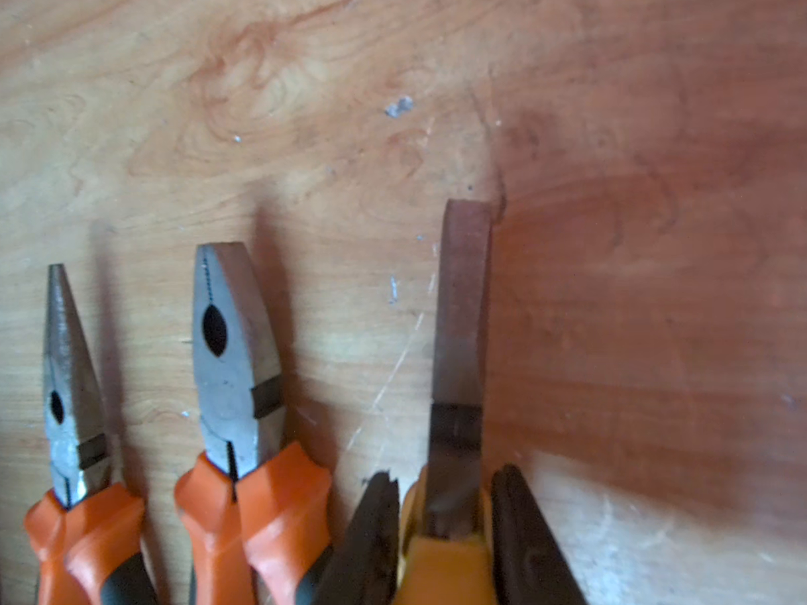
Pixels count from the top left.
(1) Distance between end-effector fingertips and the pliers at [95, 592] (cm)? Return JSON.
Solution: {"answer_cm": 13.8}
